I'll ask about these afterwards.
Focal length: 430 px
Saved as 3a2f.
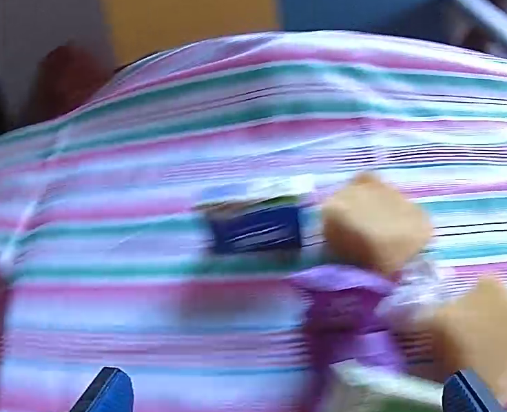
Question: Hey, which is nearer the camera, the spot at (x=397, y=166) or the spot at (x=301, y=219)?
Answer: The spot at (x=301, y=219).

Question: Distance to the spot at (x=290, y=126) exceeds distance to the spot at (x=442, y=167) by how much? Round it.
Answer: 6 cm.

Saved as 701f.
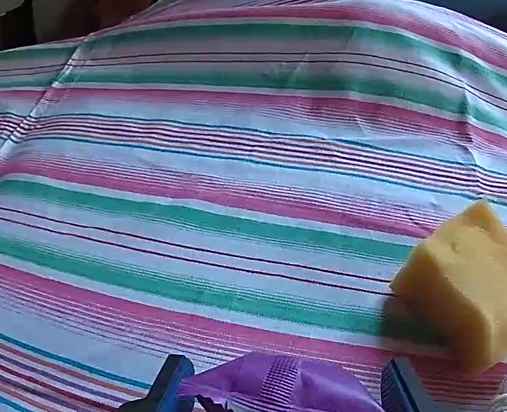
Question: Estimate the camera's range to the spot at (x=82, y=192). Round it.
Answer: 26 cm.

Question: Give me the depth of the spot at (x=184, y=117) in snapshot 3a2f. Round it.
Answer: 45 cm.

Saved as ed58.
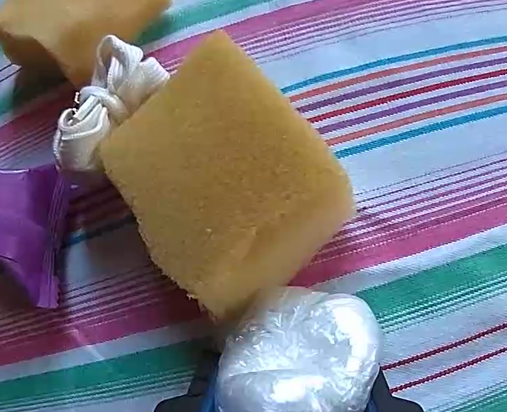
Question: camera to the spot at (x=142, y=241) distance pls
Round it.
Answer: 15 cm.

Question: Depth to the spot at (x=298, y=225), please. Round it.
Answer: 11 cm.

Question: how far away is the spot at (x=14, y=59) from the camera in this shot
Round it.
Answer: 17 cm.

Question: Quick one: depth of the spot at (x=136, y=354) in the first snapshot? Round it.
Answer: 26 cm.

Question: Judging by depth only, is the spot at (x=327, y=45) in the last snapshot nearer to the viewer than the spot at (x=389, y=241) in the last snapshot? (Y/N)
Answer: N.

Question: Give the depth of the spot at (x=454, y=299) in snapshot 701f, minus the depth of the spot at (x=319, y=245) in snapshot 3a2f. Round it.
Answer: -15 cm.

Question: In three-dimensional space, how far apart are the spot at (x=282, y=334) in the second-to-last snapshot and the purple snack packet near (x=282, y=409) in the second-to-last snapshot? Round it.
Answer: 9 cm.

